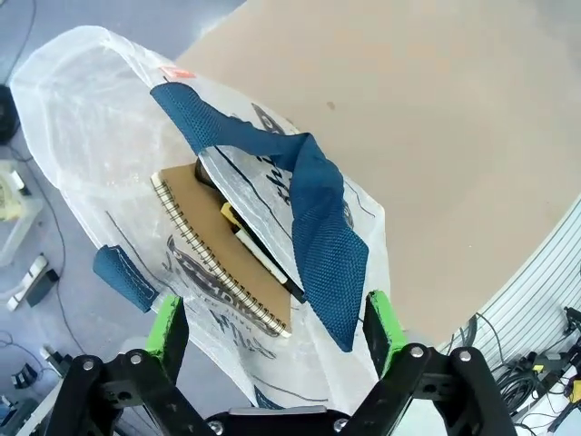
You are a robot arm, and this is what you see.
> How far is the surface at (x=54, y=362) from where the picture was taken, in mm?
It's roughly 1412 millimetres from the lens.
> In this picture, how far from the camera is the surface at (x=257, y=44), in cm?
Depth: 39.6 centimetres.
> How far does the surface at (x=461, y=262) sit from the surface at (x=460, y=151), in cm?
~17.0 centimetres
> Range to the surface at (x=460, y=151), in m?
Roughly 0.429 metres.
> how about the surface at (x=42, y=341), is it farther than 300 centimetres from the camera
no
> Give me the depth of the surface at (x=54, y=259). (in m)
I'd estimate 1.343 metres.
